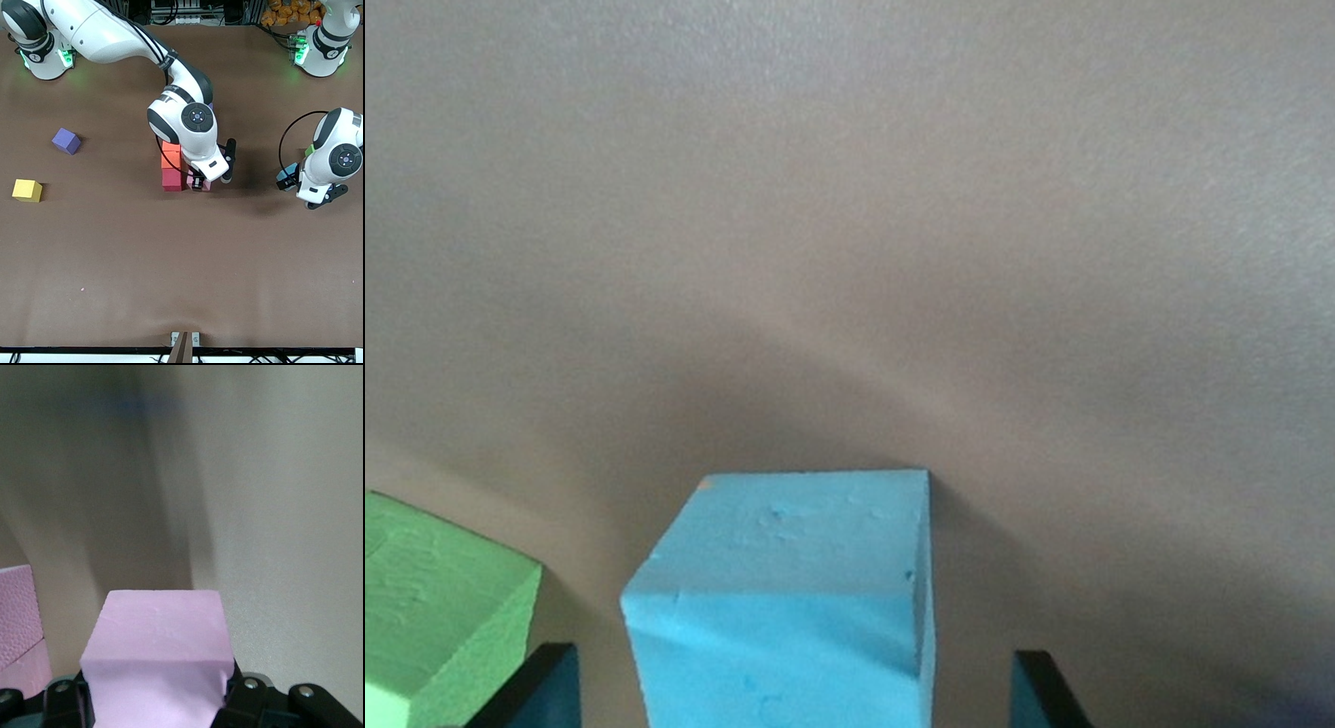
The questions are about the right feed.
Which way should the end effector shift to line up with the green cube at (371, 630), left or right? left
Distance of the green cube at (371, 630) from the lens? about 0.18 m
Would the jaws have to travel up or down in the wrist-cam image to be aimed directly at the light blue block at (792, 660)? up
